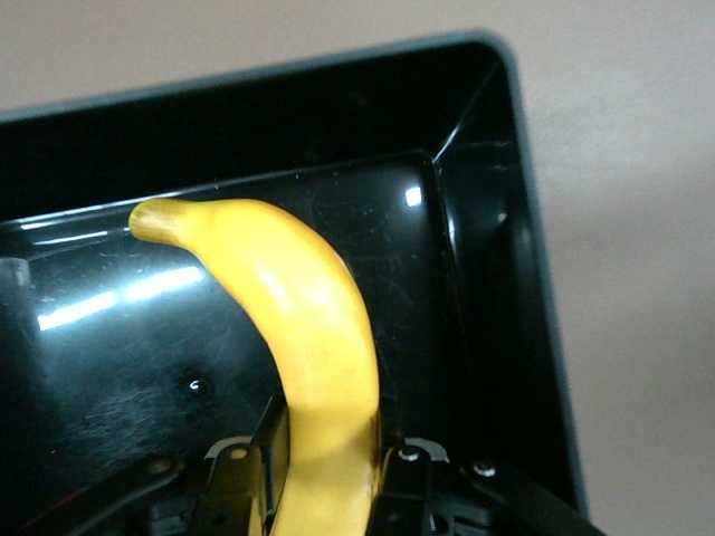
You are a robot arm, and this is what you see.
Question: Between the banana at (302,324) and pixel (420,332), which is at greater depth?
A) the banana at (302,324)
B) pixel (420,332)
Answer: B) pixel (420,332)

